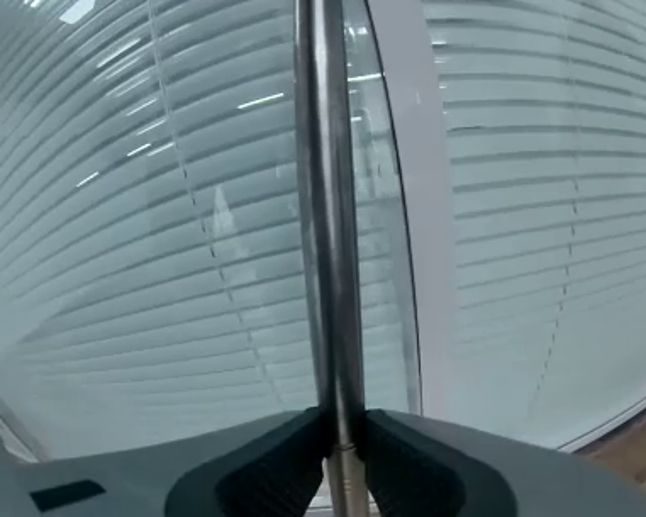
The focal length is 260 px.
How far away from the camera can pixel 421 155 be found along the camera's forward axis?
0.15m

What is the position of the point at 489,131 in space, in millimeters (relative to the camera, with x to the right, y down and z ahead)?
(111, -90, 147)

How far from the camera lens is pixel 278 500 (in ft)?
0.23

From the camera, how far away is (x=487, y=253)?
0.18m

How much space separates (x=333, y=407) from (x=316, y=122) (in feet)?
0.36

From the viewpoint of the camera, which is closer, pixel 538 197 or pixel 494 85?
pixel 494 85

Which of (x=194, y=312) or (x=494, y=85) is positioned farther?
(x=194, y=312)

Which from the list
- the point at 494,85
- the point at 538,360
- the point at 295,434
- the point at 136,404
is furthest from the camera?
the point at 136,404

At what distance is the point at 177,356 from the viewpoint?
0.734 feet

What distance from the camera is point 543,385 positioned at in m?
0.23

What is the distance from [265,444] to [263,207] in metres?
0.15

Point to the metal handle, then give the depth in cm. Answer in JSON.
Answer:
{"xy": [321, 183], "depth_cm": 8.9}

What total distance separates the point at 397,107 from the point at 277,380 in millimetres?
244

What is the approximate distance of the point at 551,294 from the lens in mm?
187

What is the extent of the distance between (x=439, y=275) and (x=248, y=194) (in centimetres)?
15.1

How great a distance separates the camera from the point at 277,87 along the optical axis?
154 mm

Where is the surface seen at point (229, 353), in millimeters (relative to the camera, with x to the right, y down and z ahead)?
(-87, 86, 220)

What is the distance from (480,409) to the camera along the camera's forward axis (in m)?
0.24
